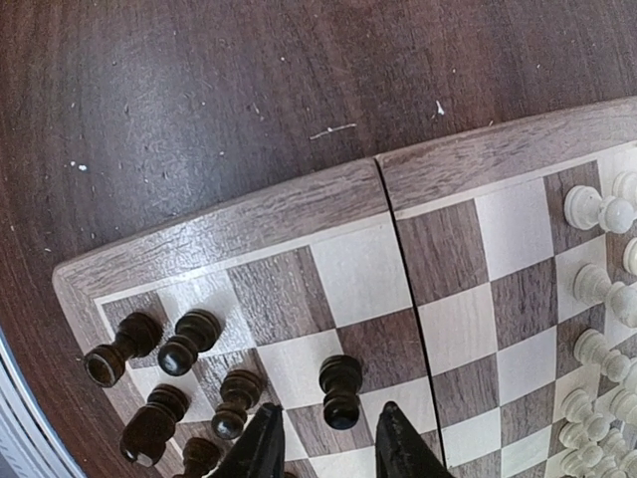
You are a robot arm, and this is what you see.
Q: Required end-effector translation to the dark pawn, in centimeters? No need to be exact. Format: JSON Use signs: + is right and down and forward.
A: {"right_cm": 0, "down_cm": 0, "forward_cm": 1}
